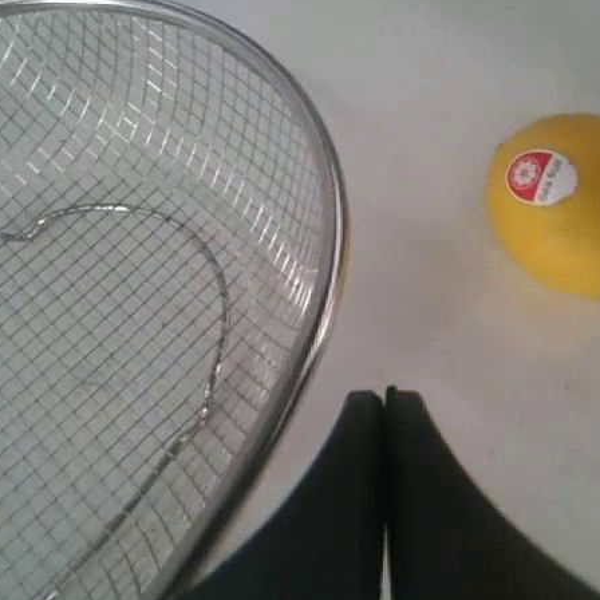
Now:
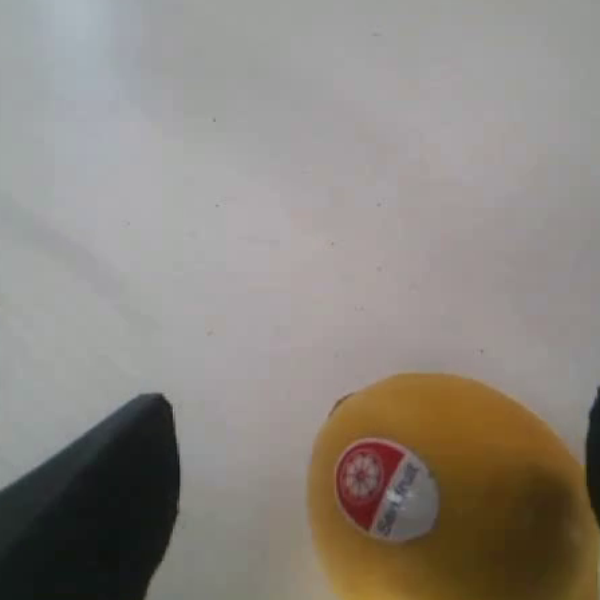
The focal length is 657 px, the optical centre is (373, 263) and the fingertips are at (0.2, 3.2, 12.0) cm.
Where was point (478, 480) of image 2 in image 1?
out of view
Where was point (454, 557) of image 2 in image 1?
[589, 206]
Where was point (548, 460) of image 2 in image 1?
out of view
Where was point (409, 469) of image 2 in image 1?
[555, 162]
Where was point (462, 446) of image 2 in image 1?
[591, 146]
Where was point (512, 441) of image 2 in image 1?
out of view
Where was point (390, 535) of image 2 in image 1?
[547, 200]
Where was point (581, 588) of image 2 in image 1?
out of view
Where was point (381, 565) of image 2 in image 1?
[542, 220]
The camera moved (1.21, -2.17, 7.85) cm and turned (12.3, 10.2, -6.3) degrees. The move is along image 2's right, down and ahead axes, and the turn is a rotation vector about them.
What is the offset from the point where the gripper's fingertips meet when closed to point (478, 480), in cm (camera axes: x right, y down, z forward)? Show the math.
Match in image 1: out of view, so can't triangulate
Estimated depth ≈ 12.3 cm
Right of the camera = (x - centre x) * depth / focal length = (478 - 373) * 12.3 / 657 = 2.0 cm
Down from the camera = (y - centre y) * depth / focal length = (480 - 263) * 12.3 / 657 = 4.1 cm
Offset = (right, down, depth) - fingertips = (2.0, 4.1, 12.3) - (0.2, 3.2, 12.0) = (1.8, 0.9, 0.3) cm
Between the fingers? yes
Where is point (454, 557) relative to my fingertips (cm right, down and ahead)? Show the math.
Match in image 1: (589, 206)
Lens distortion: small
Without the rotation = (589, 206) rotated by (-12.3, -10.2, 6.3) degrees = (463, 364)
Shift in y = 364 - 557 = -193 px
Pixels from centre = 364 - 263 = 101 px
Depth = (focal length * move down - pixels from centre * move ahead) / shift = (657 * (-2.17) - 101 * 7.85) / (-193) = (-1425.69 - 792.85) / (-193) = -2218.54 / (-193) = 11.5 cm
Right of the camera = (x - centre x) * depth / focal length = (454 - 373) * 11.5 / 657 = 1.4 cm
Down from the camera = (y - centre y) * depth / focal length = (557 - 263) * 11.5 / 657 = 5.1 cm
Offset = (right, down, depth) - fingertips = (1.4, 5.1, 11.5) - (0.2, 3.2, 12.0) = (1.2, 1.9, -0.5) cm
Between the fingers? maybe
